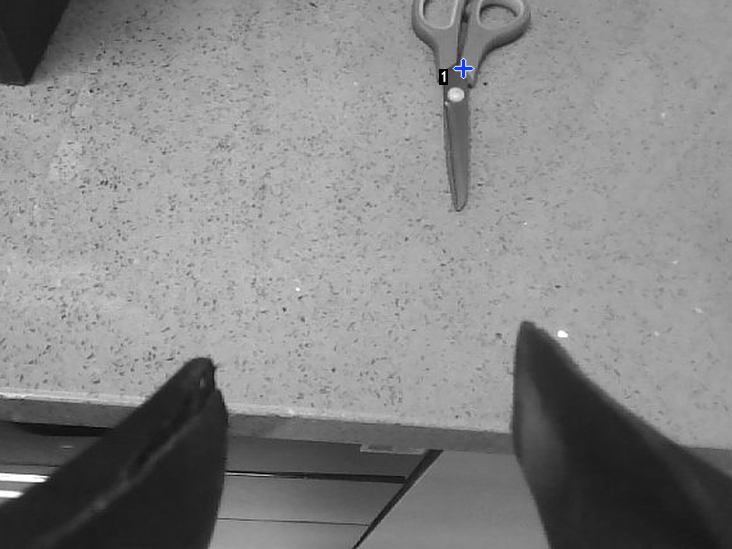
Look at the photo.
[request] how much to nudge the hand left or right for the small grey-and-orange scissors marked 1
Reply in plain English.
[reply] Probably 2.3 in right.
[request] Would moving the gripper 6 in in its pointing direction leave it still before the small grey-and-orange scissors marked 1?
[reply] Yes
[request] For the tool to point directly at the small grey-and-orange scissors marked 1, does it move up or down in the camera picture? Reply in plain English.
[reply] Go up to aim at the small grey-and-orange scissors marked 1.
